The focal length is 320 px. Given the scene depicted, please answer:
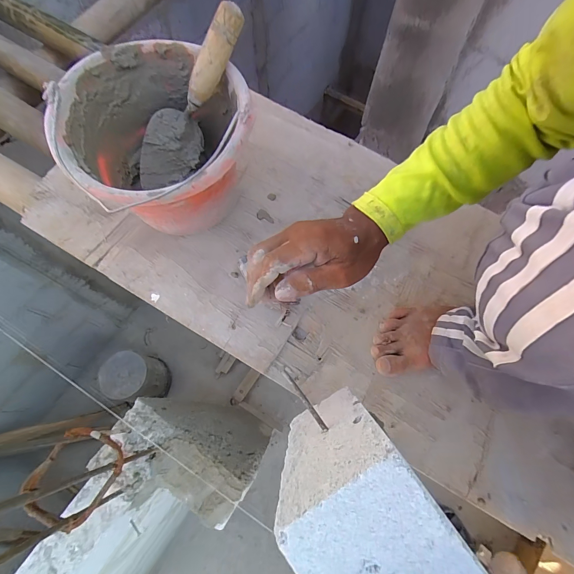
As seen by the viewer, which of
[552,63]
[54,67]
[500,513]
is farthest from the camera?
[54,67]

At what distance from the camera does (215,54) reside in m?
0.400

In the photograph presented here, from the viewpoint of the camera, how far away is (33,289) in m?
1.571

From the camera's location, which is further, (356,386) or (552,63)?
(356,386)

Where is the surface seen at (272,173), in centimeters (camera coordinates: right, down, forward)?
(-2.5, -19.7, 56.0)

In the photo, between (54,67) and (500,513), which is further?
(54,67)

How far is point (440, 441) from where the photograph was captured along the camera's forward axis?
1.355 ft

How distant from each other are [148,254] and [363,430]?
0.418 metres

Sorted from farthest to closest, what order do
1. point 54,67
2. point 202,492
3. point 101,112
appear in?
point 54,67, point 202,492, point 101,112

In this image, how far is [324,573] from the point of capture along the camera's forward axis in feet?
0.470

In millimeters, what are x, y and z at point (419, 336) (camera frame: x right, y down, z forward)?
(186, 69, 437)

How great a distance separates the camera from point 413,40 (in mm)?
580

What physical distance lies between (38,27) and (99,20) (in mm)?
154

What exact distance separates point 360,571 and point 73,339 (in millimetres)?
2318

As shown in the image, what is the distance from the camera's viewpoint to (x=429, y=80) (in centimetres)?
62.5

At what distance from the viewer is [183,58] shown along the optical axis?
45.6cm

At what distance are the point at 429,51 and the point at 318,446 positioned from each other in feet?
2.276

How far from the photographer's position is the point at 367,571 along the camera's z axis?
14.3cm

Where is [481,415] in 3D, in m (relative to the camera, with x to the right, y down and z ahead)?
(0.271, 0.179, 0.431)

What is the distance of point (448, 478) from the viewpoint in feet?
1.297

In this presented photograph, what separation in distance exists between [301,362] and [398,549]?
302 millimetres

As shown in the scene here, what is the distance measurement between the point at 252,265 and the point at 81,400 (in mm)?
2540

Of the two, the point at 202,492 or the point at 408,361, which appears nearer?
the point at 408,361
